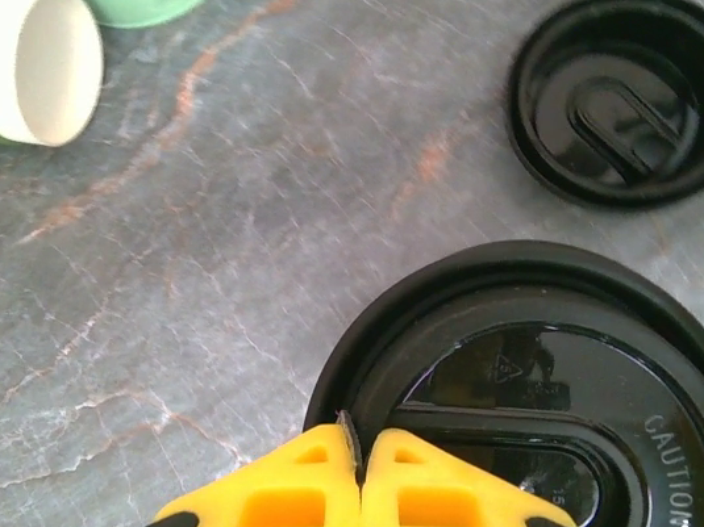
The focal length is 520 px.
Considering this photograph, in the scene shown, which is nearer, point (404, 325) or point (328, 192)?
point (404, 325)

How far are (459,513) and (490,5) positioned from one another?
0.215 metres

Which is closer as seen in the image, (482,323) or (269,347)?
(482,323)

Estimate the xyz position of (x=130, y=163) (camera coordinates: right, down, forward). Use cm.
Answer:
(-9.8, -4.4, 23.0)

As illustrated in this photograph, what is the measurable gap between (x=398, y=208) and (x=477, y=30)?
0.084m

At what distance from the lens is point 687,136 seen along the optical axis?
0.202m

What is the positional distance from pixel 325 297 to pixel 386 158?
0.064m

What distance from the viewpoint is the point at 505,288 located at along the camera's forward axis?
0.099 meters

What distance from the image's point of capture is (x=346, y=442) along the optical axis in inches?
3.32

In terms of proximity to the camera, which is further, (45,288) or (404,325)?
(45,288)

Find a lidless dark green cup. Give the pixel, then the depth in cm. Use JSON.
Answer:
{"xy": [19, 42], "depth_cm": 18.0}

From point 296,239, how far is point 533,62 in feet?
0.386

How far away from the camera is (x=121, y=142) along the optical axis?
23.1 cm

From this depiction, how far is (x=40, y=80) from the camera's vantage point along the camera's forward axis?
0.643 ft

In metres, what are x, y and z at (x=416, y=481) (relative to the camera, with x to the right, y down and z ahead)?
(0.009, 0.030, 0.072)

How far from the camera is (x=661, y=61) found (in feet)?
0.685

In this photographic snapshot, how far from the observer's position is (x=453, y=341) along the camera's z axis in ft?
0.305

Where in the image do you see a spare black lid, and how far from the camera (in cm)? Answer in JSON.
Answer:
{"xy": [633, 95], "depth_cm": 20.9}

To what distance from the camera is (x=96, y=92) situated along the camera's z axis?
23.1cm
